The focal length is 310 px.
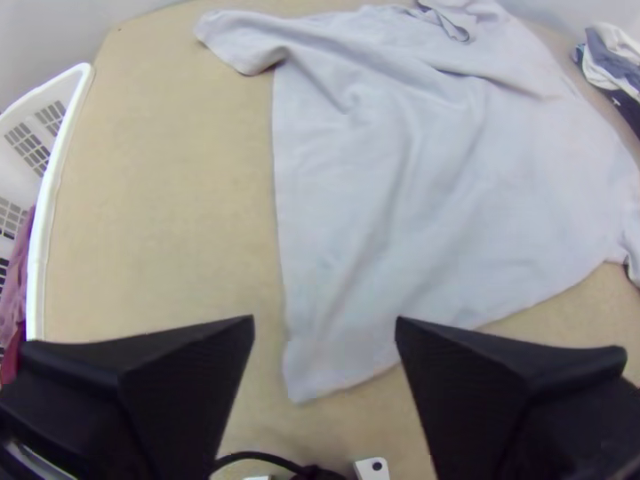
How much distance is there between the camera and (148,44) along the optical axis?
0.336 m

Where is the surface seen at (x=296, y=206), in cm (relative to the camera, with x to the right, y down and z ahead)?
(-2.0, -2.8, 25.8)

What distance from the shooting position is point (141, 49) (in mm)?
332

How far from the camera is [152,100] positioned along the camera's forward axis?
29.5cm

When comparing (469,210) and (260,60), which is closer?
(469,210)

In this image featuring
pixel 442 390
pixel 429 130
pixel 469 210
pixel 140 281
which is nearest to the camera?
pixel 442 390

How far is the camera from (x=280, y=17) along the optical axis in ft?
1.176

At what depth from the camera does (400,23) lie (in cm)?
37.1

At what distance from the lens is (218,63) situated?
1.041 ft

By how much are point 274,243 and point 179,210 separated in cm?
9.3

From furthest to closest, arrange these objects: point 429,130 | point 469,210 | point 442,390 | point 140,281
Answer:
1. point 429,130
2. point 469,210
3. point 140,281
4. point 442,390

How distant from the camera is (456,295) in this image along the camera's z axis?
0.785 feet

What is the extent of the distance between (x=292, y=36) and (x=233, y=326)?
0.386m

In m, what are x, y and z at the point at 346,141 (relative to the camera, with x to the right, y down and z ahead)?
(0.025, -0.094, 0.283)

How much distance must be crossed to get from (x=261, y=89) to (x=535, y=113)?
37.2 centimetres

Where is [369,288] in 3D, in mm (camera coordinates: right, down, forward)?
(39, 38, 238)

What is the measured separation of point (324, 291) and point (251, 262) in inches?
2.44

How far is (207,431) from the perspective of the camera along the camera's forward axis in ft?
0.231

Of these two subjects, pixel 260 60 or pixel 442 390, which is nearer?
pixel 442 390

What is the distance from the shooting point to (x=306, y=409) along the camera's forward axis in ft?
0.670

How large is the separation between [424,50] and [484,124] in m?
0.142

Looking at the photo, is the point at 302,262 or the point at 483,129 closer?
the point at 302,262

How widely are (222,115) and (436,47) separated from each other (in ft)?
1.031
